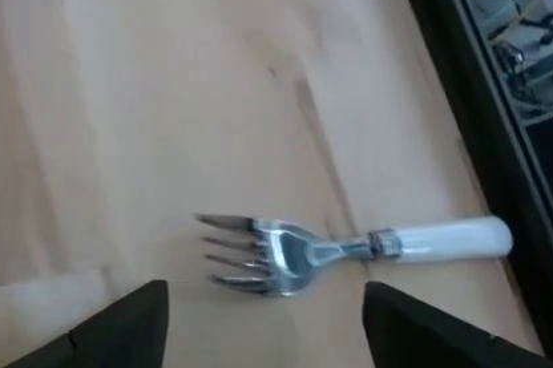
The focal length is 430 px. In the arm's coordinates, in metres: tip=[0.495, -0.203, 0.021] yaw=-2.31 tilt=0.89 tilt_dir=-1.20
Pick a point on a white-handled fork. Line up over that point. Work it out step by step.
White-handled fork: at (354, 245)
Where the gripper would land: (230, 314)
Offset right in the image: about 0.048 m
Offset up in the image: about 0.029 m
Image right, in the arm's axes = (cos(yaw), sin(yaw)) = (cos(-2.31), sin(-2.31)) = (-0.674, -0.739)
Image up, in the arm's axes = (-sin(yaw), cos(yaw)) = (0.739, -0.674)
Move = offset right * image right + offset up * image up = 0.048 * (-0.674, -0.739) + 0.029 * (0.739, -0.674) = (-0.011, -0.055) m
Target = tip + move = (0.495, -0.203) + (-0.011, -0.055) = (0.484, -0.258) m
Length of the move = sqrt((-0.011)^2 + (-0.055)^2) = 0.056 m
Lined up already (within 0.02 m)? 0.056 >= 0.02, so no
